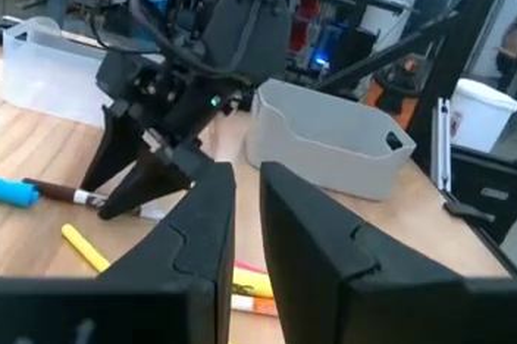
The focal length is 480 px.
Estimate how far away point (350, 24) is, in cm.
398.4
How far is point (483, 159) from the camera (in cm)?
80.0
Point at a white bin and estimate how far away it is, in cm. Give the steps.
Location: (357, 156)
Edge pixels: (253, 120), (404, 163)
Span in the image = √((404 - 253)² + (163 - 120)²) = 157 px
Real span ≈ 18.3 cm
Distance = focal length · real span / span in the image = 480 · 18.3 / 157 = 55.9 cm
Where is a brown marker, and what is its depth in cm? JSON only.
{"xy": [58, 193], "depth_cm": 41.0}
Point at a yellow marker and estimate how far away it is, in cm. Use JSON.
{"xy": [90, 253], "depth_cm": 35.0}
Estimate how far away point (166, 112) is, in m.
0.38
